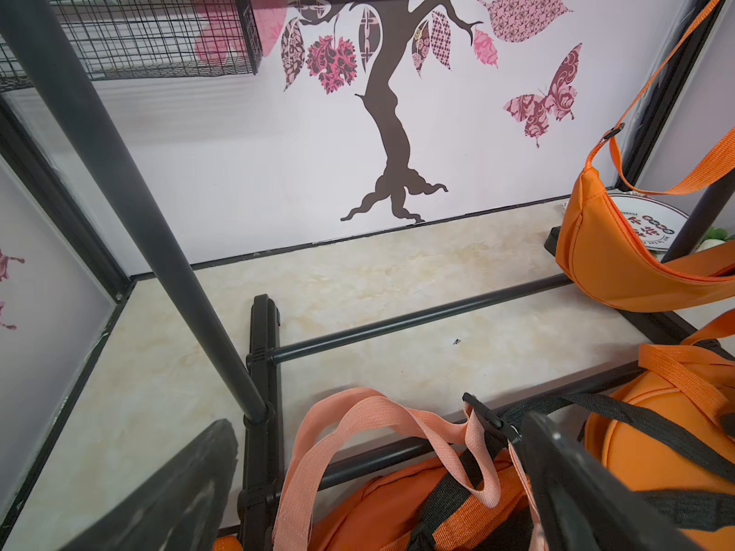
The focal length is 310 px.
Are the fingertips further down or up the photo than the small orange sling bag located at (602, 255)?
The fingertips are further down in the photo.
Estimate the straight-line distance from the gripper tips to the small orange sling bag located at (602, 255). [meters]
My estimate: 0.370 m.
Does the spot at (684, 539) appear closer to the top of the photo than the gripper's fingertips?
No.
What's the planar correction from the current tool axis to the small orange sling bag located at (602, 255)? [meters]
Shift 0.260 m right and 0.062 m down.
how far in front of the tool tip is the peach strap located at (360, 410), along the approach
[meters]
0.155 m in the pointing direction.
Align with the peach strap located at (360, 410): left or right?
Left for the peach strap located at (360, 410).
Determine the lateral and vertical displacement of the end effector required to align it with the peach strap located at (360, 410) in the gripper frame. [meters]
Go 0.014 m left and 0.178 m down.
